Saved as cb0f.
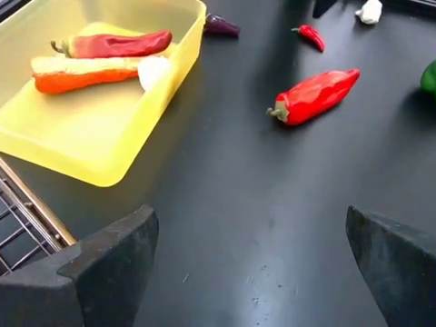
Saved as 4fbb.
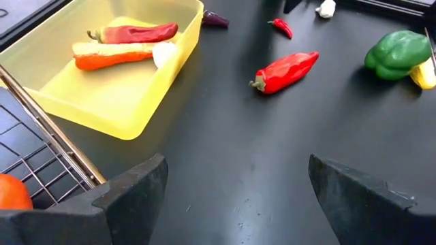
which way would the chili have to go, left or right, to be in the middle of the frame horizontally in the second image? right
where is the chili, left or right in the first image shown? left
